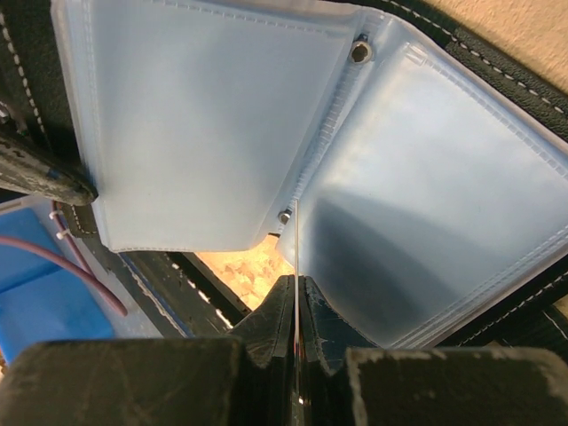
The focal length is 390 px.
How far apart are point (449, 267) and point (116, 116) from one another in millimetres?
96

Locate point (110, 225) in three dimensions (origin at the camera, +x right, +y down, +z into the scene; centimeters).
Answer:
(-5.5, 0.4, 12.4)

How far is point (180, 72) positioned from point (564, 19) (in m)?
0.080

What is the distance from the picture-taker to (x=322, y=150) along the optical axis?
0.124 metres

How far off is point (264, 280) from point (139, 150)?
111 mm

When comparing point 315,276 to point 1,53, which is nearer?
point 1,53

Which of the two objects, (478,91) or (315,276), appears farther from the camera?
(315,276)

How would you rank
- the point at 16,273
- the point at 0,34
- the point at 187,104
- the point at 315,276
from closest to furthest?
the point at 0,34 < the point at 187,104 < the point at 315,276 < the point at 16,273

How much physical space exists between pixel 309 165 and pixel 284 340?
0.211 feet

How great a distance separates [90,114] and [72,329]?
511mm

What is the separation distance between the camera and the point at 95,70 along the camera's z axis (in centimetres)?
8.2

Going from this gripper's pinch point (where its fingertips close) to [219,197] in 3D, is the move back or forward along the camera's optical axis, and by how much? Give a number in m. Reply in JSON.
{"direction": "back", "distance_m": 0.021}

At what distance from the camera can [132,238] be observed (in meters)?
0.132

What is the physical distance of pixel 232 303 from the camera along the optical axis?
24.0cm

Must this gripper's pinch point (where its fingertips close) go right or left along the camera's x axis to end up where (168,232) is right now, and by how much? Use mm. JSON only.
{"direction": "left", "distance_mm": 45}

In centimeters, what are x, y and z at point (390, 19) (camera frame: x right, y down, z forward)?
(2.7, -4.8, 9.4)

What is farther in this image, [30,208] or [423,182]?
[30,208]

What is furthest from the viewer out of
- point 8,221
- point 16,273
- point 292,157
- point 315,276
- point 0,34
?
point 8,221

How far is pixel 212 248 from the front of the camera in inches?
5.82

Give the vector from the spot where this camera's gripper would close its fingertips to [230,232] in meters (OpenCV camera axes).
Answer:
(-0.025, -0.021, -0.005)

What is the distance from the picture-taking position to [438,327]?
0.392ft

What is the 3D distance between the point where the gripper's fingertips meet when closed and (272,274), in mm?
43

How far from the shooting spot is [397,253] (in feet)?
0.398

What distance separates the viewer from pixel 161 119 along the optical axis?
0.098 meters

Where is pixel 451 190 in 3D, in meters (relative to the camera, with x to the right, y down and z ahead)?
(0.045, -0.006, 0.100)

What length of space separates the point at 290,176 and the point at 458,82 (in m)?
0.059

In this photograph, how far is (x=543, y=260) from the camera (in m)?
0.088
